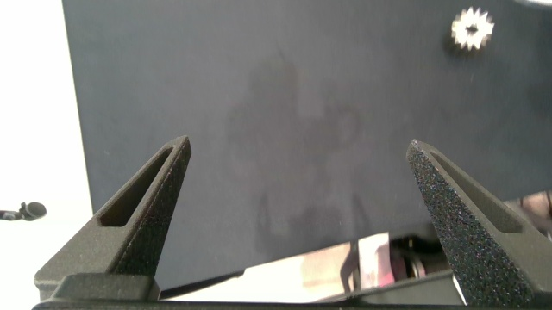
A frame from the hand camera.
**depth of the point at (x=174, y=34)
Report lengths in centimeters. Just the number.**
38.0

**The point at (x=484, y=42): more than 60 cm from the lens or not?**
No

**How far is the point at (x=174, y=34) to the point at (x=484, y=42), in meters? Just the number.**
0.379

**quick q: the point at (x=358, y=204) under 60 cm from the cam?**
Yes

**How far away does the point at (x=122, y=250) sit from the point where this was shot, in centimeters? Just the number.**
6.9

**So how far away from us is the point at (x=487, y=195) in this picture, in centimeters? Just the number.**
9.0

